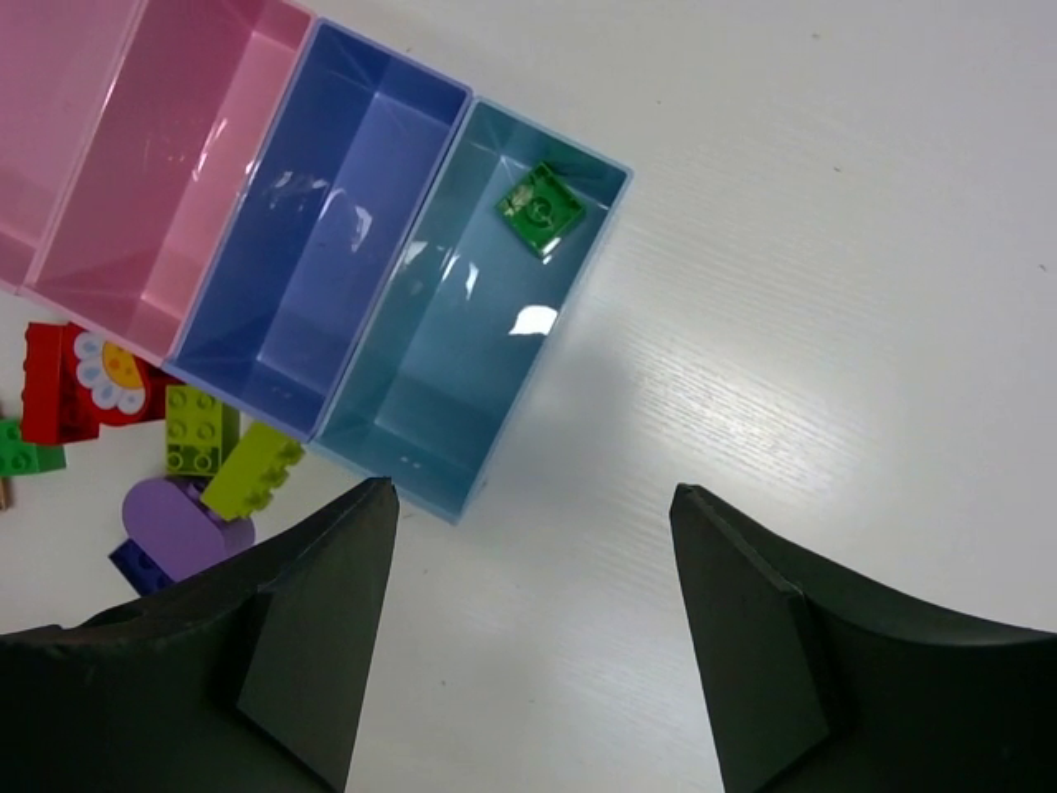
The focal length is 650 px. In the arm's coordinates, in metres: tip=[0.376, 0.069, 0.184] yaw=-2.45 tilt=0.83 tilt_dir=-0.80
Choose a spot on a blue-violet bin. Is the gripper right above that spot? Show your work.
Blue-violet bin: pixel (322, 248)
Where the gripper would land: (563, 436)
Offset right in the picture ≈ -0.128 m
Offset up in the picture ≈ 0.101 m
Picture right, in the arm's axes = (cos(yaw), sin(yaw)) = (cos(-2.45), sin(-2.45)) = (-0.770, -0.638)
Picture up, in the arm's axes = (-sin(yaw), cos(yaw)) = (0.638, -0.770)
Move = offset right · picture right + offset up · picture up = -0.128 · (-0.770, -0.638) + 0.101 · (0.638, -0.770) = (0.163, 0.004) m
Target = tip + move = (0.376, 0.069) + (0.163, 0.004) = (0.539, 0.073) m
Length of the move = √(0.163² + 0.004²) = 0.163 m
Lined up (within 0.02 m)? 0.163 ≥ 0.02, so no
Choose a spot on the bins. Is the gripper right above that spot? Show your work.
Bins: pixel (436, 389)
Where the gripper would land: (563, 436)
Offset right in the picture ≈ -0.067 m
Offset up in the picture ≈ 0.026 m
Picture right, in the arm's axes = (cos(yaw), sin(yaw)) = (cos(-2.45), sin(-2.45)) = (-0.770, -0.638)
Picture up, in the arm's axes = (-sin(yaw), cos(yaw)) = (0.638, -0.770)
Move = offset right · picture right + offset up · picture up = -0.067 · (-0.770, -0.638) + 0.026 · (0.638, -0.770) = (0.068, 0.023) m
Target = tip + move = (0.376, 0.069) + (0.068, 0.023) = (0.444, 0.092) m
Length of the move = √(0.068² + 0.023²) = 0.072 m
Lined up (within 0.02 m)? 0.072 ≥ 0.02, so no
